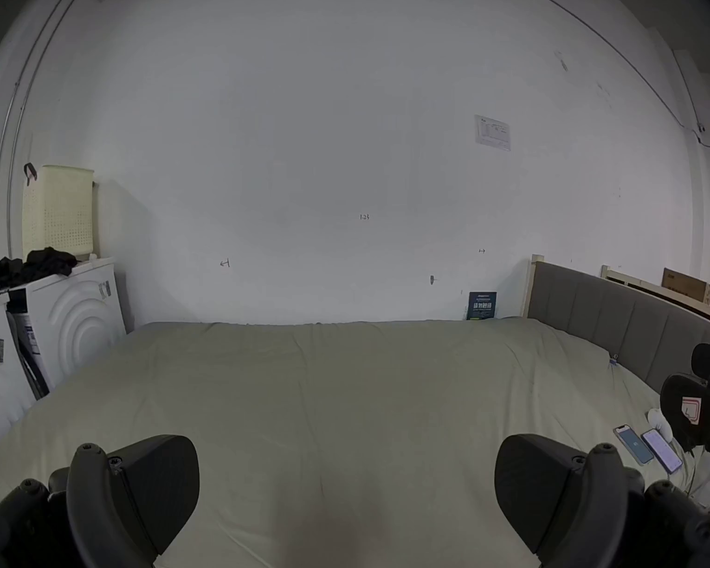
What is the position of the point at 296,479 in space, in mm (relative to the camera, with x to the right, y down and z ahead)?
(-102, 342, 371)

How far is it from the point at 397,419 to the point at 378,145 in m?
1.12

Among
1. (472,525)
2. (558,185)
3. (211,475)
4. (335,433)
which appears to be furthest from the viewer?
(558,185)

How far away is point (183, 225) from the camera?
109.3 centimetres

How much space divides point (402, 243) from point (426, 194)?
0.27 metres

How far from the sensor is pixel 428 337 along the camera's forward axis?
1016 mm

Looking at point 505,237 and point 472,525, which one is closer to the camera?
point 472,525

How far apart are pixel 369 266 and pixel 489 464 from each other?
966mm

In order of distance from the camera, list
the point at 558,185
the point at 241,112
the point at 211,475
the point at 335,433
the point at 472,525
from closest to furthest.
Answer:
the point at 472,525, the point at 211,475, the point at 335,433, the point at 241,112, the point at 558,185

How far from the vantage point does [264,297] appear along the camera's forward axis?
1207 millimetres

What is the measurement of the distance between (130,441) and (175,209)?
107.6cm

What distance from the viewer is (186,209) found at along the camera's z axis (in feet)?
3.54

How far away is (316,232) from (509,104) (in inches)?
52.44

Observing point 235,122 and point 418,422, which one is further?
point 235,122

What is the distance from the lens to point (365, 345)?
0.93 metres

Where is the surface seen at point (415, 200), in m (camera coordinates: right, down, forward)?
(0.285, -0.399, 1.196)

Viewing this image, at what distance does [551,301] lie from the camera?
3.566 ft

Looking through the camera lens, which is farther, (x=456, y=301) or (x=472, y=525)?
(x=456, y=301)

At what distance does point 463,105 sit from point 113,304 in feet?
6.68

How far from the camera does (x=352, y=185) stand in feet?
3.78

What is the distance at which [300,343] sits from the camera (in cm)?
93.7

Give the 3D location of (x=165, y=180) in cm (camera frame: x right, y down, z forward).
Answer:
(-92.6, -53.8, 103.4)

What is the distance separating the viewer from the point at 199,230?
3.640 feet
